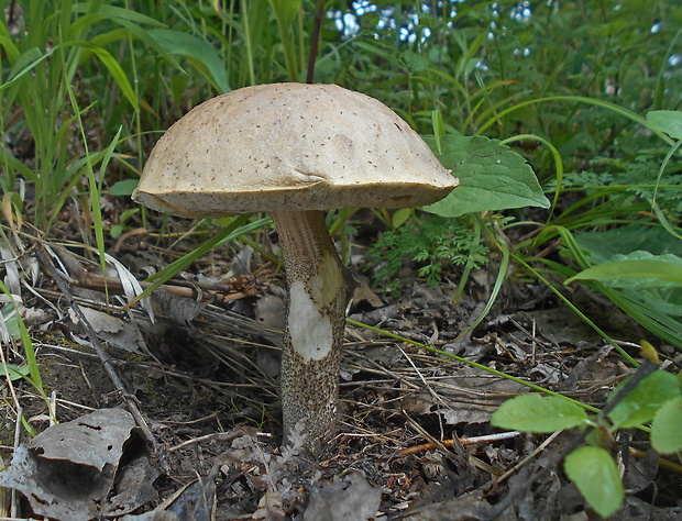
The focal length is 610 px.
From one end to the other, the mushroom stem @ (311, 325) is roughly four inches.
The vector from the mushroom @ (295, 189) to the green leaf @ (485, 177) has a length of three inches.
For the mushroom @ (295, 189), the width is four inches.
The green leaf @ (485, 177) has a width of one inch.
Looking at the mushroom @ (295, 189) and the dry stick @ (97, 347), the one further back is the dry stick.
